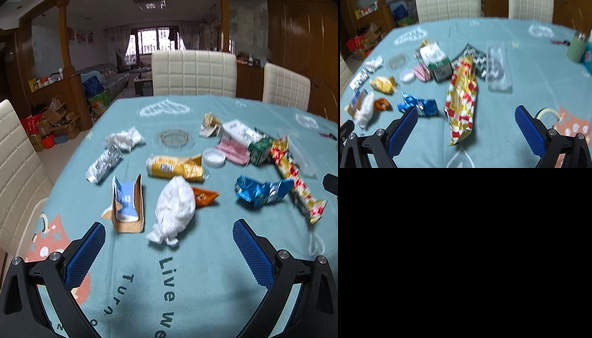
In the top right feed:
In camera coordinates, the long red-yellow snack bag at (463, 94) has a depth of 22.2 cm.
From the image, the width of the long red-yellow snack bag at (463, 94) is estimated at 5.3 cm.
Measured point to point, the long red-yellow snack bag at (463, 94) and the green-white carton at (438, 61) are 9.4 cm apart.
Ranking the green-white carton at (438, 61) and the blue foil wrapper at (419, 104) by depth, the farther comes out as the green-white carton.
